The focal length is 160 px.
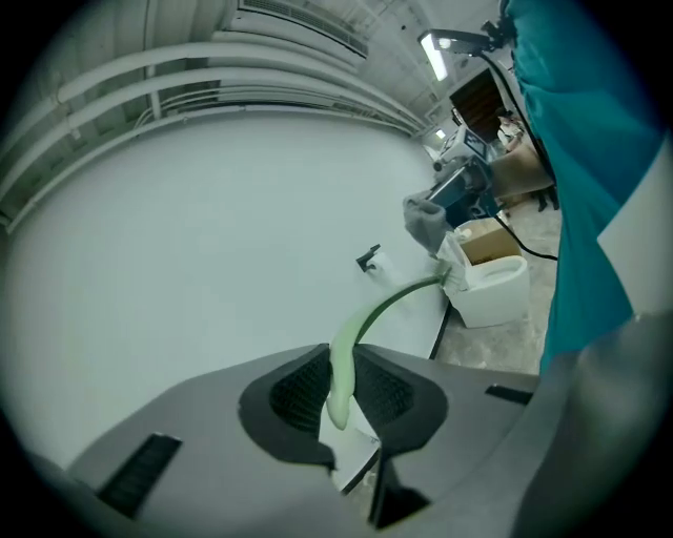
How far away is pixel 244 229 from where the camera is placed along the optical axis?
0.680m

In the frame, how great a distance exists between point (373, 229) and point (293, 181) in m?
0.647

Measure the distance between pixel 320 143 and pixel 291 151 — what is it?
1.133ft

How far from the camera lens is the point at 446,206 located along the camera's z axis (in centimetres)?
19.4

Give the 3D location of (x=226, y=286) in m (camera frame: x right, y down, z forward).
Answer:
(-0.453, 0.075, 0.580)

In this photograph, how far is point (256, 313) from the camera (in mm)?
613

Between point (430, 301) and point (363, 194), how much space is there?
1.106 meters

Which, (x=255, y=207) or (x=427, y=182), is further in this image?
(x=427, y=182)

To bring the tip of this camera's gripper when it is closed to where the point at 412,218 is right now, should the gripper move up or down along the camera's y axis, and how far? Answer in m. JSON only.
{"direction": "up", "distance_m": 0.123}

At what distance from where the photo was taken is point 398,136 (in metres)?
2.383

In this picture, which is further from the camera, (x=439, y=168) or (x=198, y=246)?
(x=198, y=246)

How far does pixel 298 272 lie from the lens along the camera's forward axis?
0.760m

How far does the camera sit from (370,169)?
1.395m

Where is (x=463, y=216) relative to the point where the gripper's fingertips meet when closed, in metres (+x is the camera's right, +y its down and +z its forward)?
(0.195, -0.136, 0.097)

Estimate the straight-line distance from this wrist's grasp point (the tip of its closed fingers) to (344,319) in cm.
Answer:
73.8

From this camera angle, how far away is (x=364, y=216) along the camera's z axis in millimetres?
1128

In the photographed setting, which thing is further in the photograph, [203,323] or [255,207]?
[255,207]

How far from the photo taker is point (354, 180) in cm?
120.8

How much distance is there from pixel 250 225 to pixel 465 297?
1548 millimetres

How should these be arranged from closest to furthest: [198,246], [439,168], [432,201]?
[432,201], [439,168], [198,246]

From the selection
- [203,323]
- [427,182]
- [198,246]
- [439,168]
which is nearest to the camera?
[439,168]

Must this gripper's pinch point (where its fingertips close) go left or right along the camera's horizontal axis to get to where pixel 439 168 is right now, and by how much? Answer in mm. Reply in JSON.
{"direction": "right", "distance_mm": 189}

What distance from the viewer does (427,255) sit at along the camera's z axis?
4.840 feet

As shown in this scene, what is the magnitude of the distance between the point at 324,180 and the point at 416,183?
5.408 ft

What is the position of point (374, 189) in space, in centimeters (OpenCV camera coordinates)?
(35.0, -70.9, 131.6)

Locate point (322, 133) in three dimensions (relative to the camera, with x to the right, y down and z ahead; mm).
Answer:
(-125, -1242, 1199)
